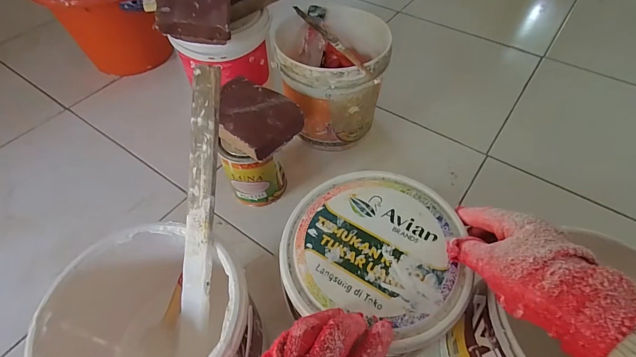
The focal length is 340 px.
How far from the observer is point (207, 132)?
302 millimetres

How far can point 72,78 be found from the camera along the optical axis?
1.220m

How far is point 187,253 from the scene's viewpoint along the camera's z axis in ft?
1.107

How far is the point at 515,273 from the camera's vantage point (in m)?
0.241

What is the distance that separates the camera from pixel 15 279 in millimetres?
527

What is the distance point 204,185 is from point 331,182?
0.133 m

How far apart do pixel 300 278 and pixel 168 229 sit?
0.153 m

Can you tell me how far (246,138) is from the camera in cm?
45.4

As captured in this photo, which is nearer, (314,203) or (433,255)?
(433,255)

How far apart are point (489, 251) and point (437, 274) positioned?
0.161 ft

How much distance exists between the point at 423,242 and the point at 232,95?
34.7cm

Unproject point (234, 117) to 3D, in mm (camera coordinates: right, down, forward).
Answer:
(-116, -84, 472)

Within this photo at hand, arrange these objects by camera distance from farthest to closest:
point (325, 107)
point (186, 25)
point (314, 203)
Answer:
point (325, 107) → point (186, 25) → point (314, 203)

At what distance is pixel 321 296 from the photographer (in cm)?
28.8

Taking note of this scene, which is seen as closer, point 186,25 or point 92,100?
point 186,25

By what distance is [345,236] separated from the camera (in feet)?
1.056

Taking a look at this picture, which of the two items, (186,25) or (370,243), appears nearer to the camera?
(370,243)

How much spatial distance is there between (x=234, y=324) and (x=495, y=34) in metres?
1.316

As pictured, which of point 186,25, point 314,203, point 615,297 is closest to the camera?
point 615,297

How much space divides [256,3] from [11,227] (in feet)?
1.882

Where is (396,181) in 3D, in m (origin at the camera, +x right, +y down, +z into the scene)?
(0.084, 0.003, 0.362)

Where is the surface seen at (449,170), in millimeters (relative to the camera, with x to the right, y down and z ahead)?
(253, -15, 650)

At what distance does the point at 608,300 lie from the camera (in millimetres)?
210
